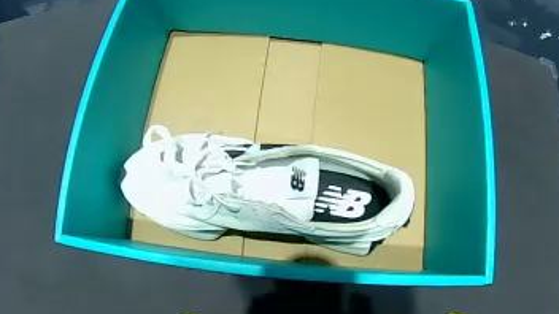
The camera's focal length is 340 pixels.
gripper opening for the white shoe at (261, 195) (cm): 7.6
the white shoe at (261, 195) depth estimate (cm): 27.9
